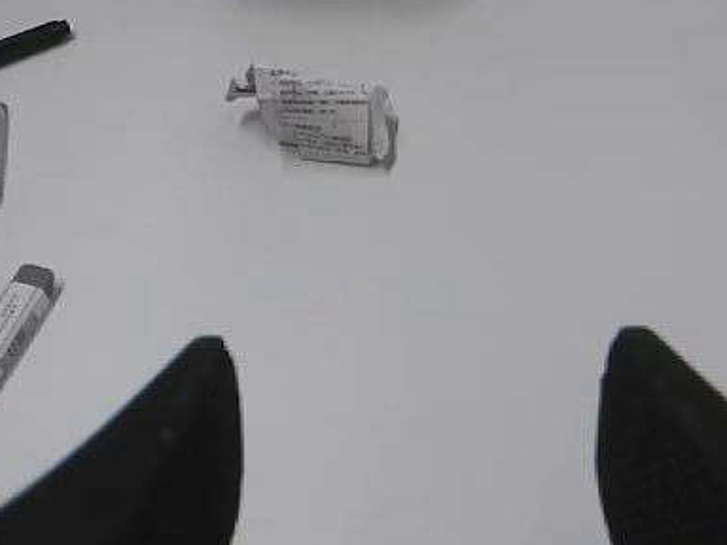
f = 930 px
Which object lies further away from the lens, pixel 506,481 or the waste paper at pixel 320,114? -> the waste paper at pixel 320,114
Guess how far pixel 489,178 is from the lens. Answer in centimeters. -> 43.6cm
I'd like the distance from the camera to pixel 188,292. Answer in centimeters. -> 40.9cm
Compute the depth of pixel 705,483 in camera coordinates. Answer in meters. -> 0.084m
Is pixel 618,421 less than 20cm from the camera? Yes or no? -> yes
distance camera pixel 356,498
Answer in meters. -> 0.354m
